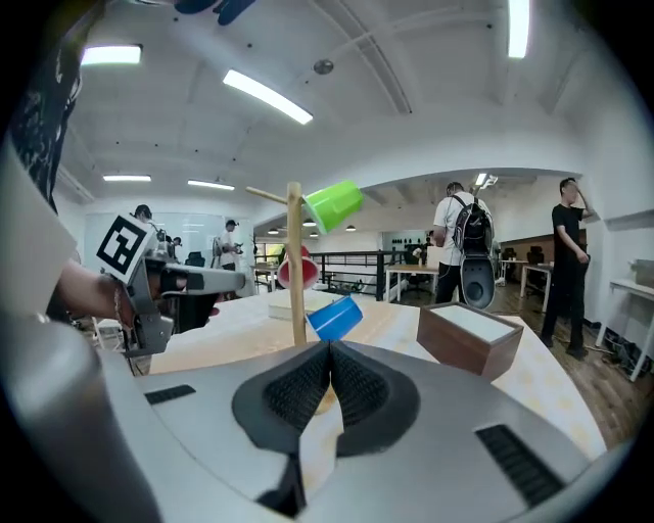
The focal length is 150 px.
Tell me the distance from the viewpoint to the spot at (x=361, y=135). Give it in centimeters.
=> It's about 263.9 centimeters away.
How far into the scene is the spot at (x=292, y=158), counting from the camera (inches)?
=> The camera is 152.2 inches from the spot at (x=292, y=158).
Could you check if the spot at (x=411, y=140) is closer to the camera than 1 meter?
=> nope
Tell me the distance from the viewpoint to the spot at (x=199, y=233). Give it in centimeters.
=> I'd estimate 415.2 centimeters.
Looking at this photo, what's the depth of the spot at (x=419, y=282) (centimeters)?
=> Roughly 330.7 centimeters from the viewpoint.
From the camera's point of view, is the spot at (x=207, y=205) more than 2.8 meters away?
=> yep
